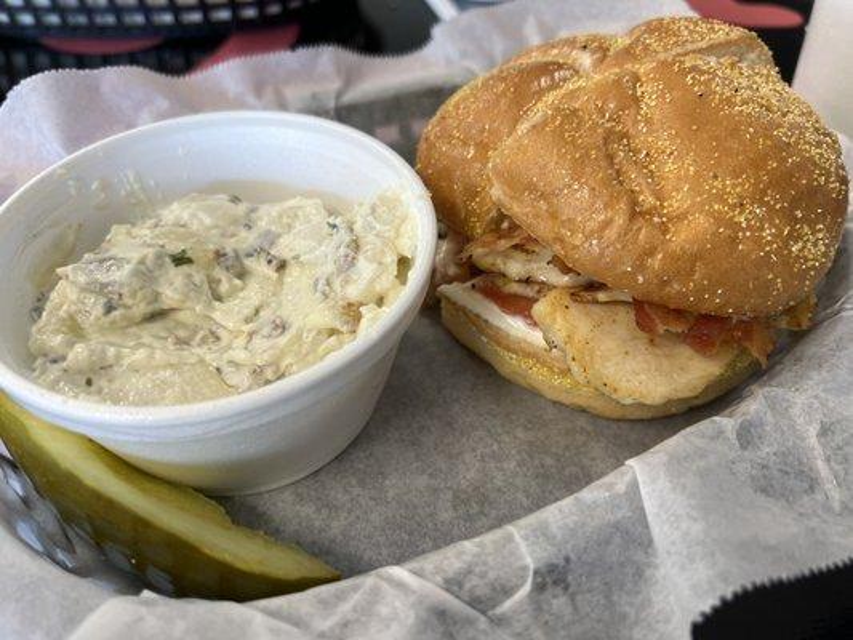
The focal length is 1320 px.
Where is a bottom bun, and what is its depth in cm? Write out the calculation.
Position in the image: (560, 378)
Opposite edges: (442, 320), (736, 384)
Size in pixels = sqrt((736 - 442)**2 + (384 - 320)**2) = 301 px
Physical size ~ 8.7 cm
Distance = focal length * physical size / size in pixels = 1320 * 8.7 / 301 = 38.2 cm
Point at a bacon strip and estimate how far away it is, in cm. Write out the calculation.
Position in the image: (706, 330)
Opposite edges: (634, 314), (775, 343)
Size in pixels = sqrt((775 - 634)**2 + (343 - 314)**2) = 144 px
Physical size ~ 3.9 cm
Distance = focal length * physical size / size in pixels = 1320 * 3.9 / 144 = 35.8 cm
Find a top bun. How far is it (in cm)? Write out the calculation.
Position in the image: (661, 173)
Opposite edges: (424, 138), (844, 199)
Size in pixels = sqrt((844 - 424)**2 + (199 - 138)**2) = 424 px
Physical size ~ 11.0 cm
Distance = focal length * physical size / size in pixels = 1320 * 11.0 / 424 = 34.2 cm
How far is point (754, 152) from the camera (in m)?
0.340
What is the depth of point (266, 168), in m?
0.406
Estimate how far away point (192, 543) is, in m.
0.317
